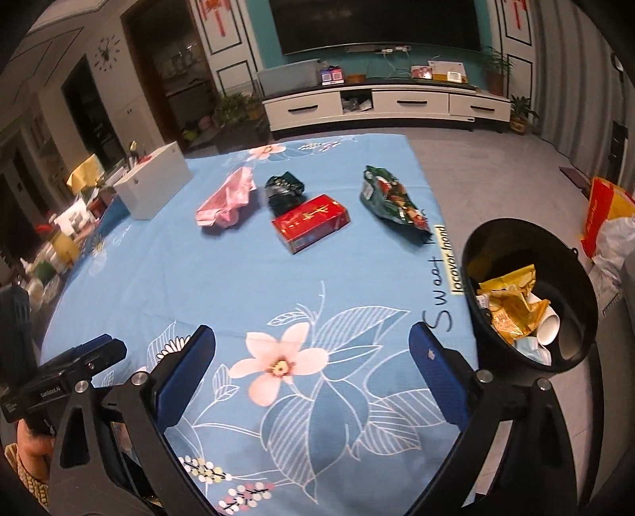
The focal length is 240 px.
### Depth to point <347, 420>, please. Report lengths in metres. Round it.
I'd estimate 0.17 m.

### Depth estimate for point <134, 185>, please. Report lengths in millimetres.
I'd estimate 425 mm.

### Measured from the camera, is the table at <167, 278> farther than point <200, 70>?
No.

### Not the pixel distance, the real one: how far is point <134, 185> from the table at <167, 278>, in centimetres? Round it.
About 28 cm.

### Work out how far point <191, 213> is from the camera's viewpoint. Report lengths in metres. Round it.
The depth is 0.45 m.

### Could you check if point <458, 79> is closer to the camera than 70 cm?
No.

